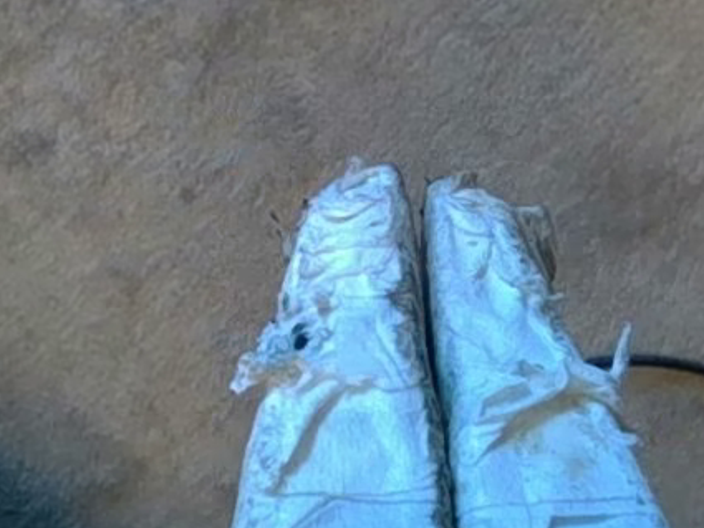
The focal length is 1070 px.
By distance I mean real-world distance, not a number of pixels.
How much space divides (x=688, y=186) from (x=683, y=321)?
2.67 inches

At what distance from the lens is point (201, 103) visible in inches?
20.50

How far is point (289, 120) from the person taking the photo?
52.2 centimetres

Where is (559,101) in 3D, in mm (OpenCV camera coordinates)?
(100, -79, 520)

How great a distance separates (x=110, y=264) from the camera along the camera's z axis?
533 millimetres

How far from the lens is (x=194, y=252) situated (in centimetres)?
53.1

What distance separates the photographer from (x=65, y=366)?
541 millimetres

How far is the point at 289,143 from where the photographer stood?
523 mm

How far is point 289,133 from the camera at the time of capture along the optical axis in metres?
0.52

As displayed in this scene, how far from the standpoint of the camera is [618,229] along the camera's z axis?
53.0 centimetres

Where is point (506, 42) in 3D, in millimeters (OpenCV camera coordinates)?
(74, -107, 516)

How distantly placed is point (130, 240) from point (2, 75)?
0.10 m

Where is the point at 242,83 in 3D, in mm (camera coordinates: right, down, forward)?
(-54, -88, 519)

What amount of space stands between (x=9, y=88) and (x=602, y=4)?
29.1 cm

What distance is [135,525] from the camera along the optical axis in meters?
0.55

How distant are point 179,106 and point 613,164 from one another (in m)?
0.21
